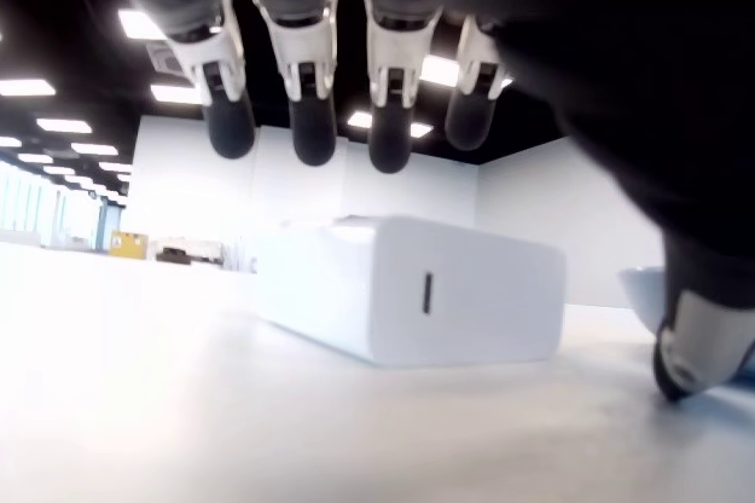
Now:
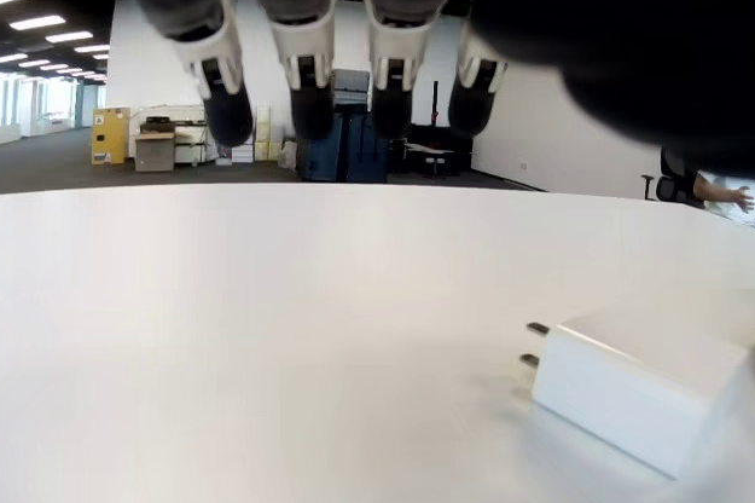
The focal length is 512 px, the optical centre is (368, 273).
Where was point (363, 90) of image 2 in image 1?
hidden
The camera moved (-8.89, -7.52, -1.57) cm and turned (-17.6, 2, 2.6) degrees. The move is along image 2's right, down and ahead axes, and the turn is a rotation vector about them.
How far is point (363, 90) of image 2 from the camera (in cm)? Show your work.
In image 1: hidden, so can't triangulate
Depth by eye ≈ 532.8 cm
